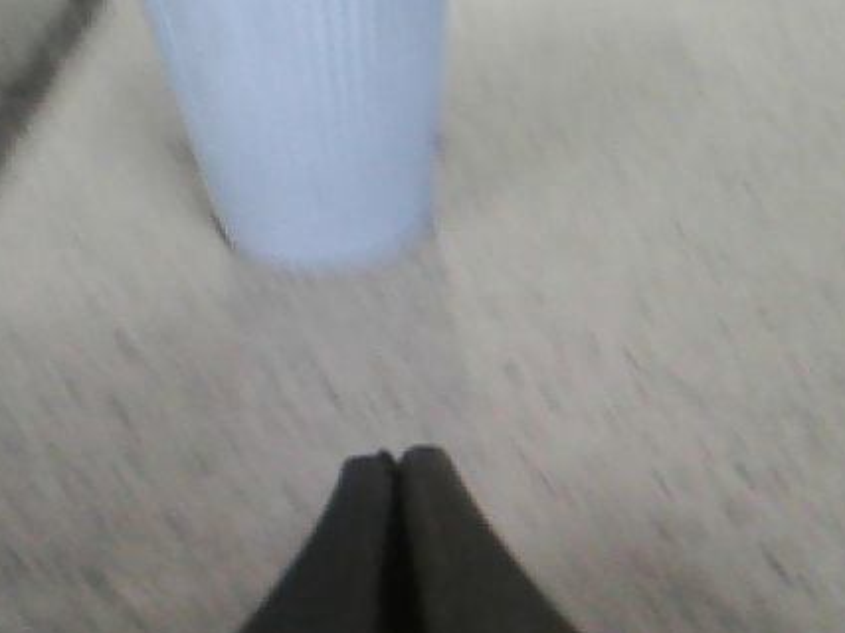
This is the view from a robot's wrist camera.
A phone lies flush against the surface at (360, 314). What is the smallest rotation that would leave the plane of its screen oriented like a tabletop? 0°
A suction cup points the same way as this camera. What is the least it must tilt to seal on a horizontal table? 53°
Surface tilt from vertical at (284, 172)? 10°
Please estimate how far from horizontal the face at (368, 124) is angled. 81°
